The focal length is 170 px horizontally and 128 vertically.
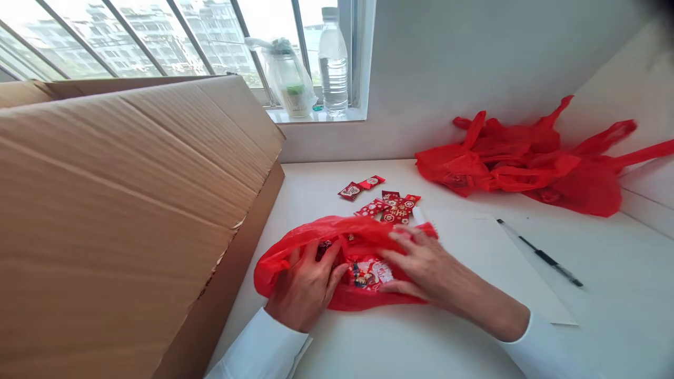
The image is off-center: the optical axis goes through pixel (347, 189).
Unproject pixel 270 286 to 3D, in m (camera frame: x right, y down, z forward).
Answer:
(-0.096, 0.161, 0.207)

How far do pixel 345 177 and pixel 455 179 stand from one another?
0.29 meters

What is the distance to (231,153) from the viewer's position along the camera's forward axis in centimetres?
20.1

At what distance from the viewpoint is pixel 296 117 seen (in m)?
0.47

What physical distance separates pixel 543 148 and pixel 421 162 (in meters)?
0.27

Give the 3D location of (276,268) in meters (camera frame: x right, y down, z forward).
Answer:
(-0.072, 0.105, 0.167)

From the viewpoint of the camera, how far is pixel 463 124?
1.438 feet

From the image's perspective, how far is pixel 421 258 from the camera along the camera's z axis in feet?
0.66

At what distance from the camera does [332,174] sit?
20.16 inches

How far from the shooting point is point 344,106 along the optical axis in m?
0.46

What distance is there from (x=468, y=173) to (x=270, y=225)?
460 mm

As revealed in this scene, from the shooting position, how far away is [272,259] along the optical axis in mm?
171

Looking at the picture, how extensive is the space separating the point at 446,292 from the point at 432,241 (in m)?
0.07

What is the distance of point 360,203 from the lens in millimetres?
395

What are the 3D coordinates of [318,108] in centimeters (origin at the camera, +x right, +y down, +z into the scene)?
(-8.7, -32.4, 50.0)

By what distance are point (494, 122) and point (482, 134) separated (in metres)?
0.04

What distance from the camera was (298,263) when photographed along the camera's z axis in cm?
21.8
